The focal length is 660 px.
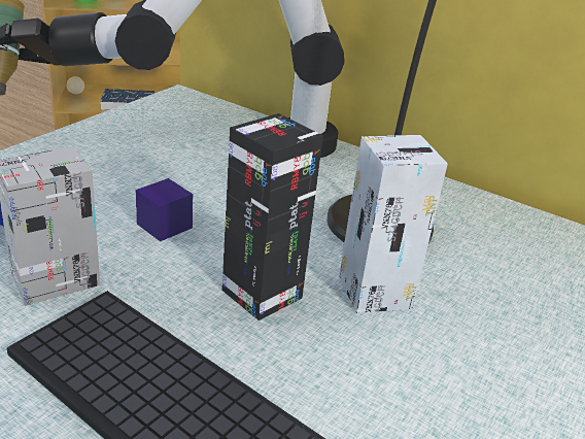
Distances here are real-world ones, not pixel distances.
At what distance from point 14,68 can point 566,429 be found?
903 millimetres

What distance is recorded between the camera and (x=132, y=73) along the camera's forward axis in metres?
2.576

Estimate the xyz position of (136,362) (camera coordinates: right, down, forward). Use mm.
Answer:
(-154, 141, 645)

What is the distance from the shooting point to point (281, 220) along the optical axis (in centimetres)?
68.8

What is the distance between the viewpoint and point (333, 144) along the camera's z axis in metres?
1.107

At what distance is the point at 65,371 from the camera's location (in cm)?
62.4

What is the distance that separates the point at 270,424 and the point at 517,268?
437 millimetres

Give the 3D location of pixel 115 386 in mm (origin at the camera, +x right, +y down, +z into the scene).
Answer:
(-167, 158, 615)

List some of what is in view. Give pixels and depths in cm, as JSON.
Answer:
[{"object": "box", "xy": [269, 212], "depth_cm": 66.8}, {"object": "block", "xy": [164, 209], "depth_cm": 83.5}]

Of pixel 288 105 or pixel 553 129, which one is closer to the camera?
pixel 553 129

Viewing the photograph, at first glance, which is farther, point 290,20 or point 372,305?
point 290,20

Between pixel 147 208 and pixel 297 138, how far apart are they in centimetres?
27.9

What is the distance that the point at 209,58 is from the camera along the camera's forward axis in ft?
4.222

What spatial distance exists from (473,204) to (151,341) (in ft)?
1.834

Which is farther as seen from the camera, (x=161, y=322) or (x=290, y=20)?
(x=290, y=20)

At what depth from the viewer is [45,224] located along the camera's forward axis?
2.248ft

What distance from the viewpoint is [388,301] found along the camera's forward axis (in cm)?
77.2

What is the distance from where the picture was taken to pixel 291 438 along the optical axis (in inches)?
23.16
